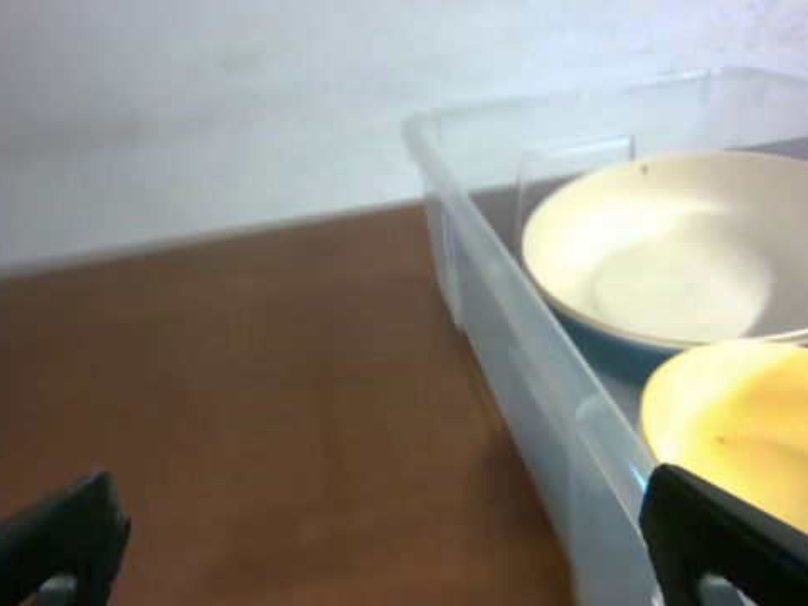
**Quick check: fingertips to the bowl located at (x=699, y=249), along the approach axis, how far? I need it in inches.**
11.9 inches.

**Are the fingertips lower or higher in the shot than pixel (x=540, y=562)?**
Higher.

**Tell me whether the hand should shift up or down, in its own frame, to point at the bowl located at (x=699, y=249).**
Down.

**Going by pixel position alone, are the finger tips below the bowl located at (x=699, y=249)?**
Yes.

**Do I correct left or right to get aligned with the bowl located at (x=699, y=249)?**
Right.

